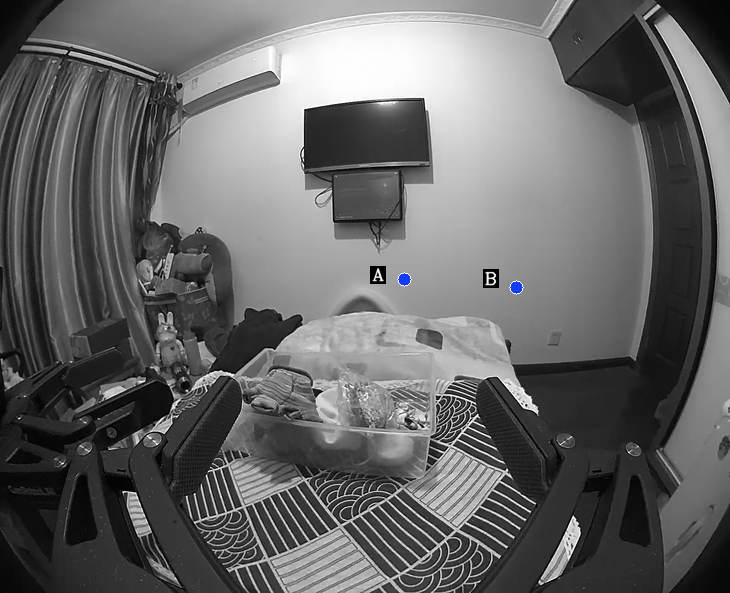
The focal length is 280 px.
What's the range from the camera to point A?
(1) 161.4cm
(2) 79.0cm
(1)
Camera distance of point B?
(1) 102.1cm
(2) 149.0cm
(2)
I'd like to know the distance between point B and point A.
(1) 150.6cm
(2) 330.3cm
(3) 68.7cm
(3)
